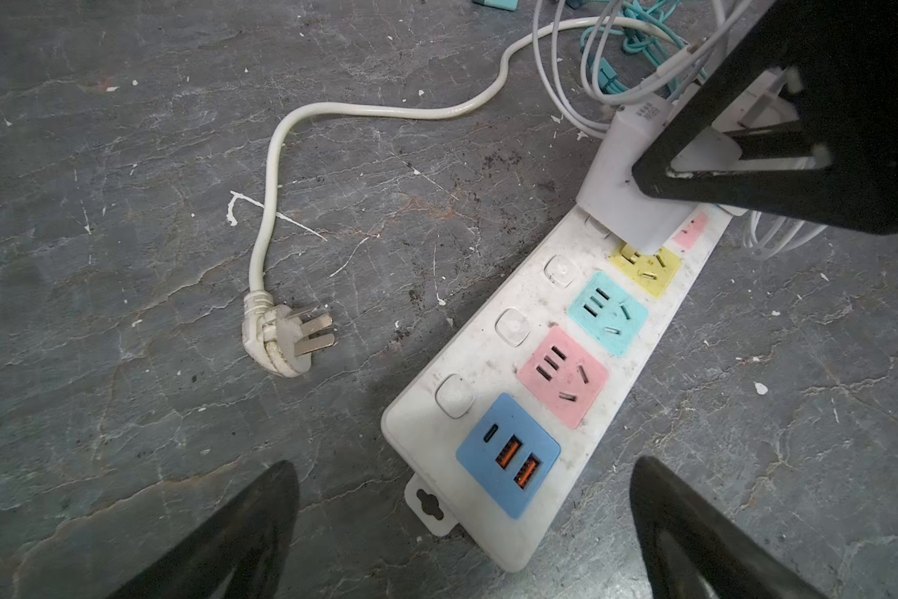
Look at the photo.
is the white charger at (625, 177) on the right or left of the robot hand in this shot?
Right.
keeping the gripper still, which horizontal direction in the frame should the power strip at (538, 301) go to line up with it?
Left.
Where is the white charger at (625, 177) vertically in the frame compared to the power strip at (538, 301), up or down?
Up.
